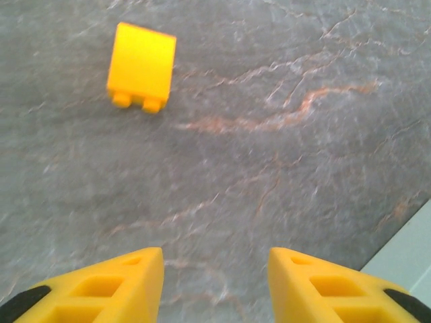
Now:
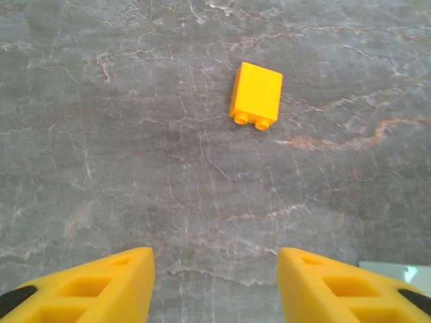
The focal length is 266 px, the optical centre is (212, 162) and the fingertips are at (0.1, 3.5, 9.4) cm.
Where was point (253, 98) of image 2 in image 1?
[134, 72]
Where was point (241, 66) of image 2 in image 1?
[116, 30]
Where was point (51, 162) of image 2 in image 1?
out of view
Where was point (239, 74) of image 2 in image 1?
[114, 40]
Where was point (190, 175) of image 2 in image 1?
[55, 180]
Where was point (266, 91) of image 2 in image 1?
[152, 61]
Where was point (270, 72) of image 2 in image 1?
[158, 35]
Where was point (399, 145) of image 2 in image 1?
[329, 119]
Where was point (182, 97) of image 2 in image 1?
[38, 75]
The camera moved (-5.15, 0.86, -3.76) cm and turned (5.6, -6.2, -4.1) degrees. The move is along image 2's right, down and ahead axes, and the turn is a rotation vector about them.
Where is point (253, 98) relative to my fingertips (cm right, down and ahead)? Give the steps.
In image 1: (134, 72)
Lens distortion: small
With the camera's turn undone = (134, 72) rotated by (-5.6, 6.2, 4.1) degrees = (171, 98)
Shift in x = 171 - 253 = -82 px
Pixels from centre = 171 - 212 = -41 px
Depth = (focal length · move right - pixels from centre · move ahead) / shift = (266 · (-5.15) - (-41) · (-3.76)) / (-82) = (-1369.9 - 154.16) / (-82) = -1524.06 / (-82) = 18.6 cm
Right of the camera = (x - centre x) · depth / focal length = (253 - 212) · 18.6 / 266 = 2.9 cm
Down from the camera = (y - centre y) · depth / focal length = (98 - 162) · 18.6 / 266 = -4.5 cm
Offset = (right, down, depth) - fingertips = (2.9, -4.5, 18.6) - (0.1, 3.5, 9.4) = (2.8, -8.0, 9.2) cm
Would closing now pinch that exact spot? no
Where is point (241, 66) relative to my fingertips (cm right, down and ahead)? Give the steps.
In image 1: (116, 30)
Lens distortion: small
With the camera's turn undone = (116, 30) rotated by (-5.6, 6.2, 4.1) degrees = (159, 59)
Shift in x = 159 - 241 = -82 px
Pixels from centre = 159 - 212 = -53 px
Depth = (focal length · move right - pixels from centre · move ahead) / shift = (266 · (-5.15) - (-53) · (-3.76)) / (-82) = (-1369.9 - 199.28) / (-82) = -1569.18 / (-82) = 19.1 cm
Right of the camera = (x - centre x) · depth / focal length = (241 - 212) · 19.1 / 266 = 2.1 cm
Down from the camera = (y - centre y) · depth / focal length = (66 - 162) · 19.1 / 266 = -6.9 cm
Offset = (right, down, depth) - fingertips = (2.1, -6.9, 19.1) - (0.1, 3.5, 9.4) = (2.0, -10.4, 9.7) cm
Would closing now pinch that exact spot? no
